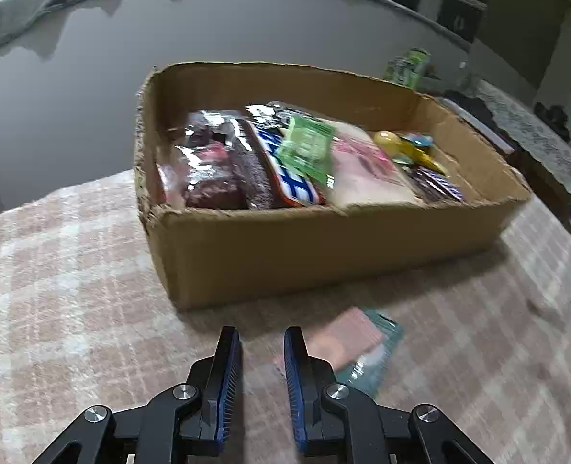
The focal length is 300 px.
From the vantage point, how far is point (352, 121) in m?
0.270

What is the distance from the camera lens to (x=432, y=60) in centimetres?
82.9

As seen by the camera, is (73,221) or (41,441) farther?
(73,221)

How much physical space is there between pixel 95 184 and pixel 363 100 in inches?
9.54

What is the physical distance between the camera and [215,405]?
0.227ft

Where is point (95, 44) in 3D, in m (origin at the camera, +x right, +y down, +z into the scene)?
(-0.328, -0.351, 0.367)

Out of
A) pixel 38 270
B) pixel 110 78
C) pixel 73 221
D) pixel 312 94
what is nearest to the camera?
pixel 38 270

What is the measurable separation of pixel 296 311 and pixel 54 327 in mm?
122

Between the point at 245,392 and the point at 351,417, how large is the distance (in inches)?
2.36

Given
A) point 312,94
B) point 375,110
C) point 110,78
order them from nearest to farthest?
point 312,94 → point 375,110 → point 110,78

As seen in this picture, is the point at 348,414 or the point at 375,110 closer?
the point at 348,414

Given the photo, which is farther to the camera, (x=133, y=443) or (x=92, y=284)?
(x=92, y=284)

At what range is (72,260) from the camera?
132 mm

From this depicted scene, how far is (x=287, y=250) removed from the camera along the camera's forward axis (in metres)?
0.109

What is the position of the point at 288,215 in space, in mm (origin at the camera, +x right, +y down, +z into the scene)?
(1, -5, 92)

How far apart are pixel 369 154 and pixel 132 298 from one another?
0.534ft

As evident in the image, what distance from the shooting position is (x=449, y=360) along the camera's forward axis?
135 mm

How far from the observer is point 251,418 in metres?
0.102

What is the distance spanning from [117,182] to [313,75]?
0.590ft

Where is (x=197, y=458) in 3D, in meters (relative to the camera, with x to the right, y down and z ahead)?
(-0.033, 0.087, 0.085)

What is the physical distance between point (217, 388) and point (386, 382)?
0.088m

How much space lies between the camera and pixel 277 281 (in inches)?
5.05

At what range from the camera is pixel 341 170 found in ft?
0.477
